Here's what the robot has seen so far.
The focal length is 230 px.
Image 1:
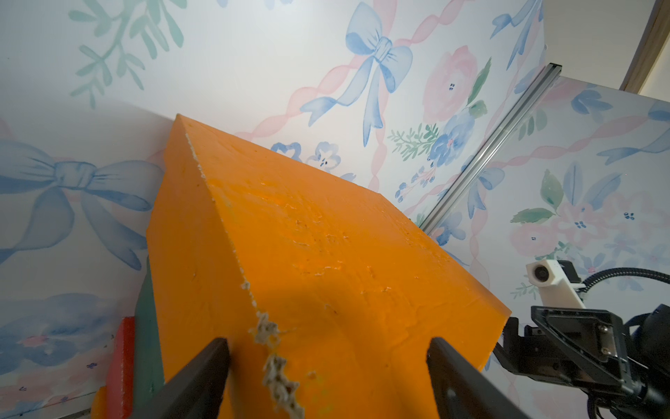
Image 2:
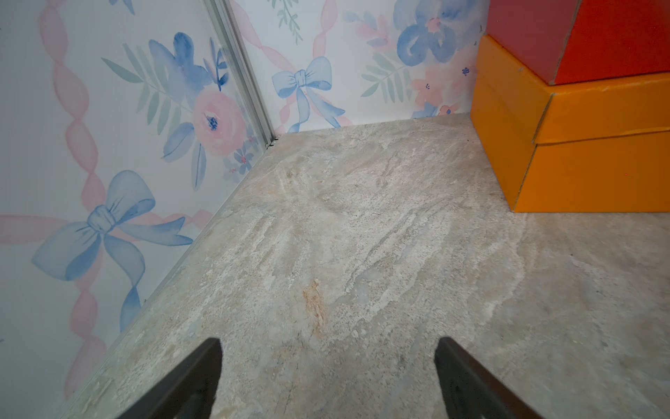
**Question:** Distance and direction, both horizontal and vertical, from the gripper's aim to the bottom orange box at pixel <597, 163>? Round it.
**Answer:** 23 cm to the right, 3 cm up

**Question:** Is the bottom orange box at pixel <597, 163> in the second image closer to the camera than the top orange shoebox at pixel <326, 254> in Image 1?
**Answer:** No

